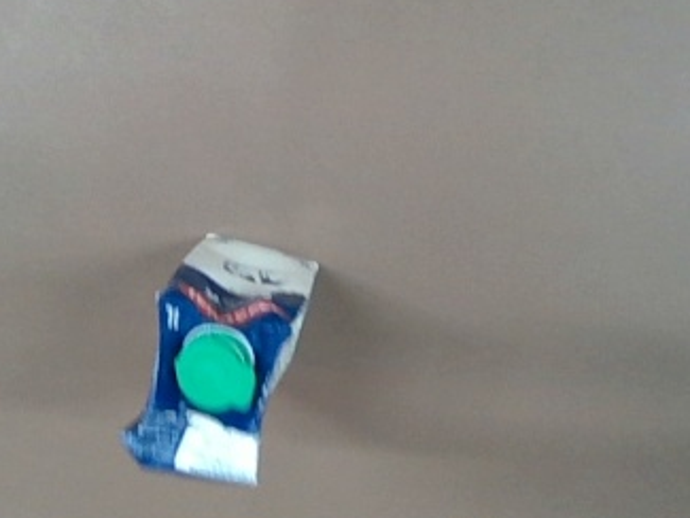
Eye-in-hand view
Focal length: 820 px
**Checking: how far is point (264, 268) from my camera right now? (Unit: millimeters) Digits only.**
469

**I need to know if the milk is closer than 600 mm to the camera. (yes/no)
Not visible? Then just say "n/a".**
Yes.

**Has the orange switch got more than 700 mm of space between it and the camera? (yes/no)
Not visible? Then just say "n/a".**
n/a

